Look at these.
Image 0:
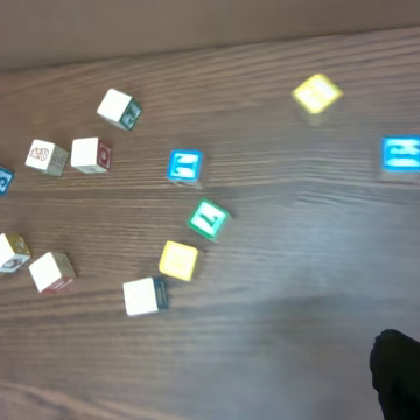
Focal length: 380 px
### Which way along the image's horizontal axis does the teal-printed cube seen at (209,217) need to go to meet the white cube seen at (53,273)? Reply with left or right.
left

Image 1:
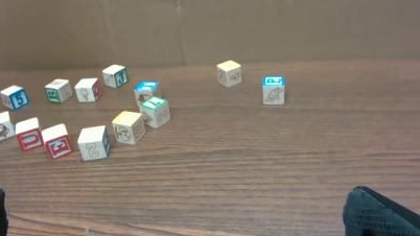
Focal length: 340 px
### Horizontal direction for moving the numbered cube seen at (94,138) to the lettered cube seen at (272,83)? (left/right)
right

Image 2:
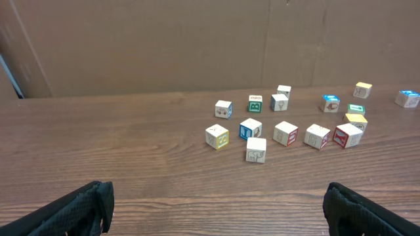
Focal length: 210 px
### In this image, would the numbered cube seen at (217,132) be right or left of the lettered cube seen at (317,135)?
left

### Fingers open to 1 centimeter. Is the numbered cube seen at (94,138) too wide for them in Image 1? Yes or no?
yes

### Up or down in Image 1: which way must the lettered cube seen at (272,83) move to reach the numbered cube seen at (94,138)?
down

